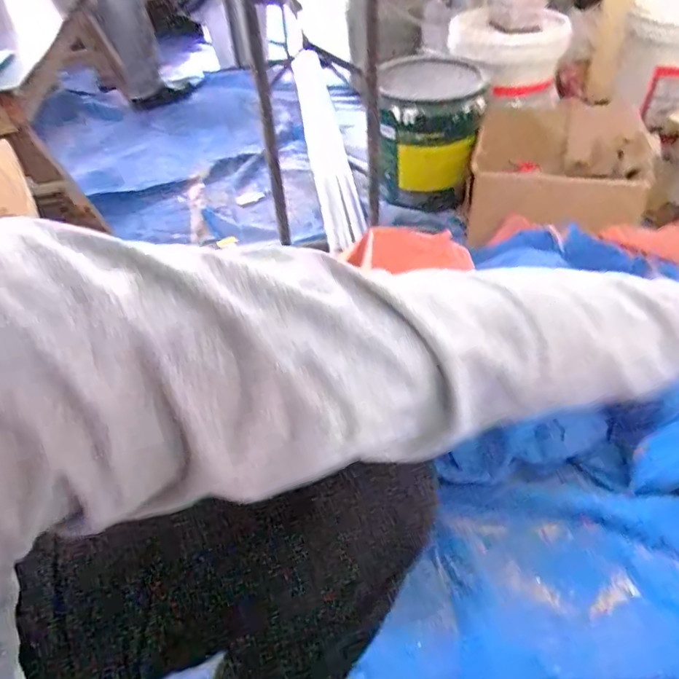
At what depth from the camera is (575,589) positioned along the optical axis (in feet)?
2.352

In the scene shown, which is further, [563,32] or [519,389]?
[563,32]

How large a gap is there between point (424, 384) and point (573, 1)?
2178mm

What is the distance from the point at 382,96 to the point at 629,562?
3.538ft

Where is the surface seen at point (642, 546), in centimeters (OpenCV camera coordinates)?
(44.6, 30.5, 75.0)

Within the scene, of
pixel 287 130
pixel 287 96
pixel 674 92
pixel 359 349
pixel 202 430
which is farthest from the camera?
pixel 287 96

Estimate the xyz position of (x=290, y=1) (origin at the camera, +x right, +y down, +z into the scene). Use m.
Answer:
(-0.210, -1.443, 2.178)

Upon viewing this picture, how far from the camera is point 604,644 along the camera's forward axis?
2.151ft

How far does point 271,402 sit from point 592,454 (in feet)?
2.423

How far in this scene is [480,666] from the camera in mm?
621

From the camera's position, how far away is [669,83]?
1.385 m

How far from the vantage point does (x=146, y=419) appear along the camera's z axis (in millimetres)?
181

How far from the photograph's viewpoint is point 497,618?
0.678 metres

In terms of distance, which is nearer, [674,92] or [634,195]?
[634,195]

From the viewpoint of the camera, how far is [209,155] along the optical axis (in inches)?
68.36

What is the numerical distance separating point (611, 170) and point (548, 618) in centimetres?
109.4

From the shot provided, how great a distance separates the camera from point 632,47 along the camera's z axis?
4.423ft

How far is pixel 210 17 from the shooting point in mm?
2125

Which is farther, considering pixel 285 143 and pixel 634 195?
pixel 285 143

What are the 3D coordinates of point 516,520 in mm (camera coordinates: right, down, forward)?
(270, 277, 778)

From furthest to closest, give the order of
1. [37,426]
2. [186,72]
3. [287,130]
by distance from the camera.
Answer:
[186,72] > [287,130] > [37,426]

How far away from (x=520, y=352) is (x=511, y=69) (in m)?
1.306

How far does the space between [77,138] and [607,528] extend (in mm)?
2261
